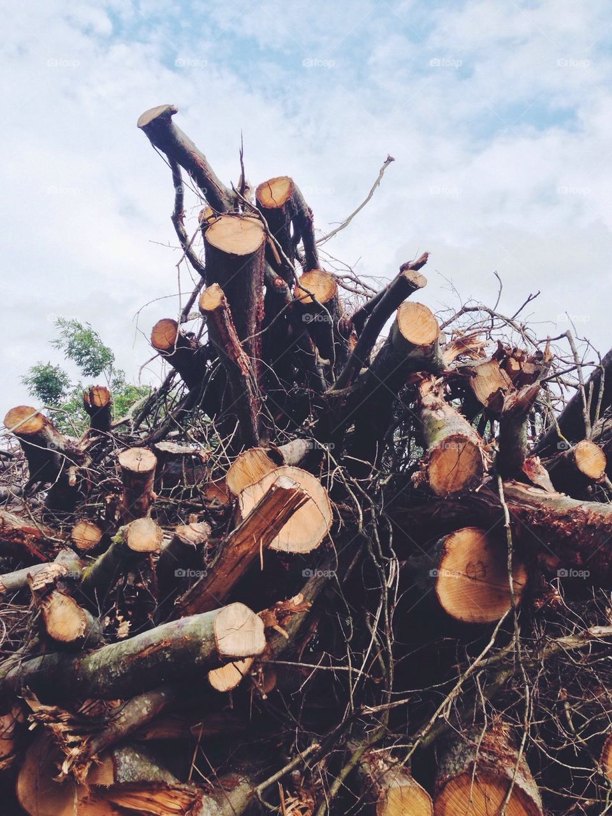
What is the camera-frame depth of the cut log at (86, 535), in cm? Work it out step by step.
Opposite edges: (86, 519), (86, 552)
Actual span across the line of sight: about 22.4 cm
Span in pixels = 552 - 519 = 33 px
Focal length: about 540 px
Depth = focal length * actual span / span in pixels = 540 * 22.4 / 33 = 366.5 cm
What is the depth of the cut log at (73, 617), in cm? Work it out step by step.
Opposite edges: (41, 600), (95, 645)
Actual span across the line of sight: about 33.9 cm
Span in pixels = sqrt((95 - 41)^2 + (645 - 600)^2) = 70 px
Depth = focal length * actual span / span in pixels = 540 * 33.9 / 70 = 261.5 cm
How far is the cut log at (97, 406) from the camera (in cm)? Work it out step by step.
Opposite edges: (95, 385), (102, 432)
Actual span across the line of sight: about 37.2 cm
Span in pixels = sqrt((102 - 95)^2 + (432 - 385)^2) = 48 px
Depth = focal length * actual span / span in pixels = 540 * 37.2 / 48 = 418.5 cm
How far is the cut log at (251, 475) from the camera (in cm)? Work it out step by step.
Opposite edges: (227, 489), (271, 457)
Actual span across the line of sight: about 30.8 cm
Span in pixels = sqrt((271 - 227)^2 + (489 - 457)^2) = 54 px
Depth = focal length * actual span / span in pixels = 540 * 30.8 / 54 = 308.0 cm
